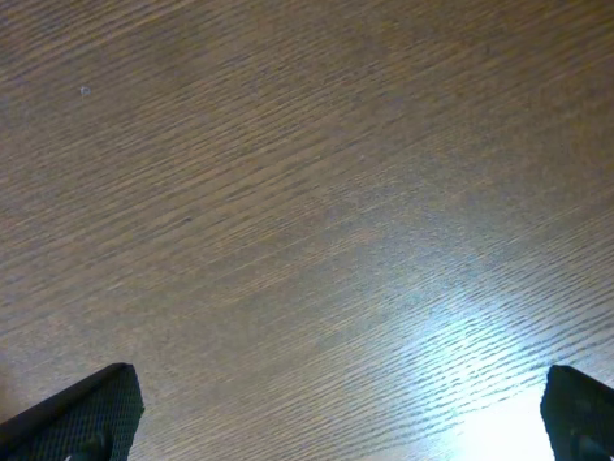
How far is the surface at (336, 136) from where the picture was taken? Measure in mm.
The camera is 218 mm from the surface at (336, 136).
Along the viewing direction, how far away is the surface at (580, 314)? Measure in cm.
About 24.8 cm from the camera.
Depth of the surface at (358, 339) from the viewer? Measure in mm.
The depth is 240 mm.
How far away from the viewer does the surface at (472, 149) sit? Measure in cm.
Roughly 22.4 cm from the viewpoint.
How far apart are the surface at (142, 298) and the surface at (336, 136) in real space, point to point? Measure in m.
Straight line: 0.132 m.
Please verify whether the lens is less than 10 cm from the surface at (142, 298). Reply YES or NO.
NO.
